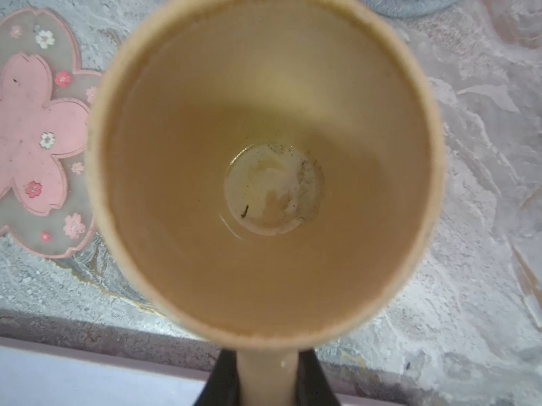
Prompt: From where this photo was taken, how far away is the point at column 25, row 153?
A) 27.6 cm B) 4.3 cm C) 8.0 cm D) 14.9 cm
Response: D)

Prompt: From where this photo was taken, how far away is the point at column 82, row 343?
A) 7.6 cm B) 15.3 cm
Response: B)

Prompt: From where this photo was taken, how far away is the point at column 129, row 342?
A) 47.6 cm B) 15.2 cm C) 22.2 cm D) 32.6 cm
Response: B)

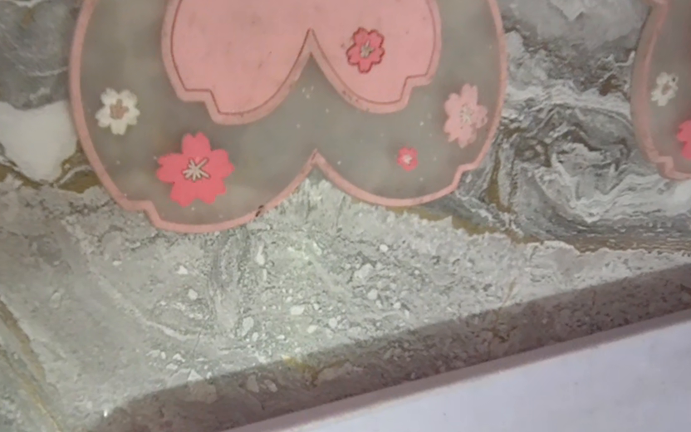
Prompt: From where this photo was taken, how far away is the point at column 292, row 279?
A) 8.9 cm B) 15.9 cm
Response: B)

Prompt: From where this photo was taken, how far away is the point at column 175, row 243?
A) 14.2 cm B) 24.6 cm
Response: A)

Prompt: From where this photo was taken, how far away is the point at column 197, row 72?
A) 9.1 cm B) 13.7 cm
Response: B)

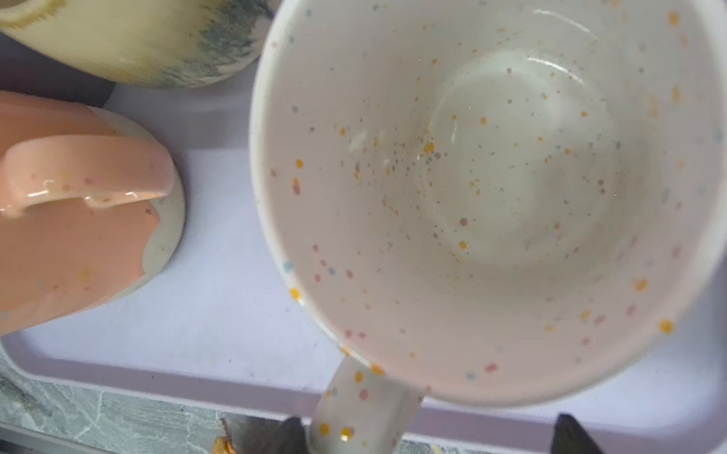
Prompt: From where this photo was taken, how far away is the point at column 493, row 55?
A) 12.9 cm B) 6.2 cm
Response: A)

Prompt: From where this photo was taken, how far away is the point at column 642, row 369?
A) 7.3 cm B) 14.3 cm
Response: B)

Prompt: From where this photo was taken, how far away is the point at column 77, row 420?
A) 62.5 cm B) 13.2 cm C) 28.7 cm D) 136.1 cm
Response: C)

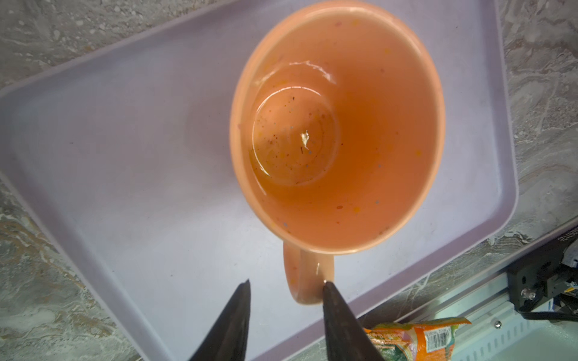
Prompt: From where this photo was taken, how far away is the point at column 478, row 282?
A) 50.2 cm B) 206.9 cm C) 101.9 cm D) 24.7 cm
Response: D)

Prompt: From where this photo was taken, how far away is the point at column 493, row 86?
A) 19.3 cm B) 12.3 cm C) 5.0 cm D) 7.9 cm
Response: A)

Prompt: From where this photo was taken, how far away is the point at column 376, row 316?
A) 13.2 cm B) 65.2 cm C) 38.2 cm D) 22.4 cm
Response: D)

